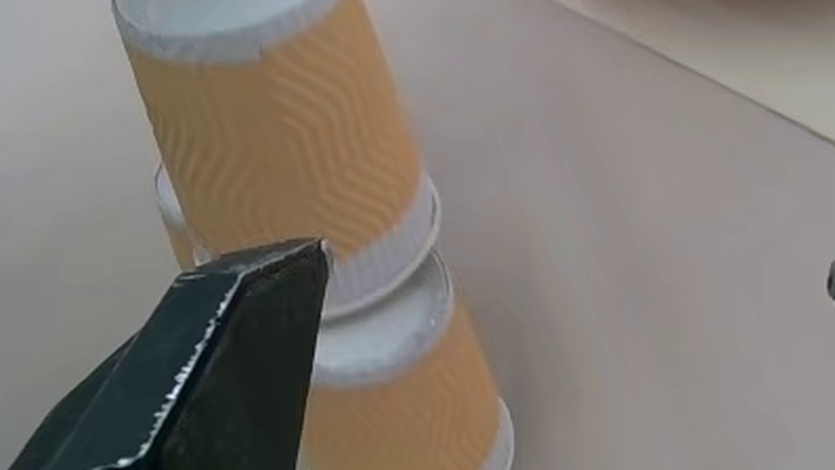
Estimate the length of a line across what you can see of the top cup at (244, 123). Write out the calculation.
Actual span ≈ 5.3 cm
Opposite edges: (162, 154), (388, 71)
Span in the image = sqrt((388 - 162)^2 + (154 - 71)^2) = 241 px
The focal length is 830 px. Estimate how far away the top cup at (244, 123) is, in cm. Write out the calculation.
Depth = focal length * actual span / span in the image = 830 * 5.3 / 241 = 18.3 cm
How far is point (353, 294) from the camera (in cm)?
20.3
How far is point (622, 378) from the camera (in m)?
0.292
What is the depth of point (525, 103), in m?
0.408
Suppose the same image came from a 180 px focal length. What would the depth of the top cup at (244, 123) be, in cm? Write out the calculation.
Depth = focal length * actual span / span in the image = 180 * 5.3 / 241 = 4.0 cm
